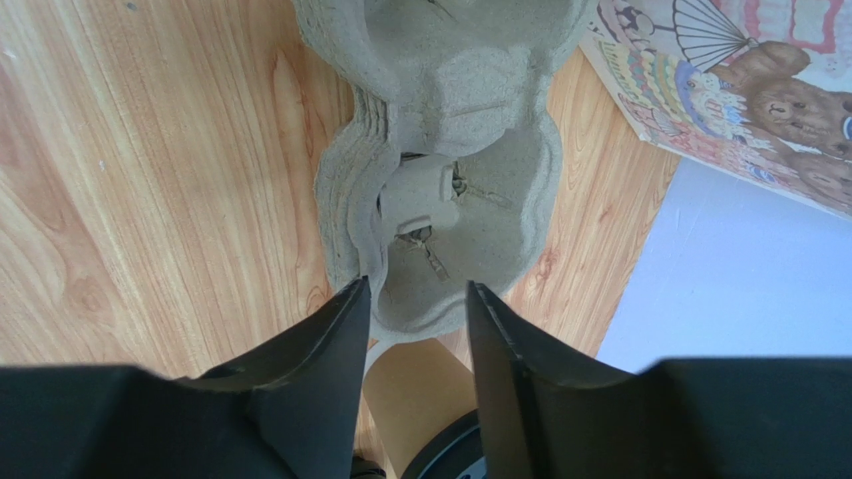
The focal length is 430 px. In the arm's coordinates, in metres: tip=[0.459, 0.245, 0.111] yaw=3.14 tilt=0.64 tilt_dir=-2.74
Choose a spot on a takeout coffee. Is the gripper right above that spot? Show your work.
Takeout coffee: pixel (420, 390)
Spot straight below the gripper: (387, 254)
Error right in the picture ≈ 0.022 m
Error up in the picture ≈ -0.125 m
Picture right, in the arm's axes = (cos(yaw), sin(yaw)) = (cos(3.14), sin(3.14)) = (-1.000, 0.002)
Picture up, in the arm's axes = (-sin(yaw), cos(yaw)) = (-0.002, -1.000)
Move = error right × picture right + error up × picture up = 0.022 × (-1.000, 0.002) + (-0.125) × (-0.002, -1.000) = (-0.022, 0.125) m
Goal = tip + move = (0.459, 0.245) + (-0.022, 0.125) = (0.437, 0.370) m
Length of the move = √((-0.022)² + 0.125²) = 0.127 m
Lined up (within 0.02 m)? 0.127 ≥ 0.02, so no
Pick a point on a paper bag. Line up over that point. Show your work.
Paper bag: pixel (739, 90)
Spot straight below the gripper: (387, 254)
Error right in the picture ≈ 0.143 m
Error up in the picture ≈ 0.046 m
Picture right, in the arm's axes = (cos(yaw), sin(yaw)) = (cos(3.14), sin(3.14)) = (-1.000, 0.002)
Picture up, in the arm's axes = (-sin(yaw), cos(yaw)) = (-0.002, -1.000)
Move = error right × picture right + error up × picture up = 0.143 × (-1.000, 0.002) + 0.046 × (-0.002, -1.000) = (-0.143, -0.046) m
Goal = tip + move = (0.459, 0.245) + (-0.143, -0.046) = (0.316, 0.199) m
Length of the move = √((-0.143)² + (-0.046)²) = 0.150 m
Lined up before the move (within 0.02 m)? 0.150 ≥ 0.02, so no
